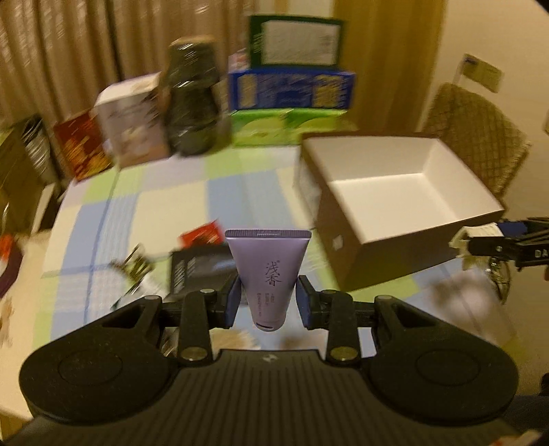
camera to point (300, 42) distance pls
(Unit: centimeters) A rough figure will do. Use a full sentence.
The depth of point (300, 42) is 43 cm.

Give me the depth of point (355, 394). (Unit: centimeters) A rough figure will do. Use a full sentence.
Point (355, 394) is at a depth of 5 cm.

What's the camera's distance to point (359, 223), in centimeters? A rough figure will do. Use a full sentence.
Point (359, 223) appears at a camera distance of 44 cm.

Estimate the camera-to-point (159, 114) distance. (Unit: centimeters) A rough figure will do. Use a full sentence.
Along the camera's viewing axis, point (159, 114) is 47 cm out.

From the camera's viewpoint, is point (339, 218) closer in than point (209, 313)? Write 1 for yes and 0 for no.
0

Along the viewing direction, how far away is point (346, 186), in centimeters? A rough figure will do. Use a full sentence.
The range from the camera to point (346, 186) is 50 cm.

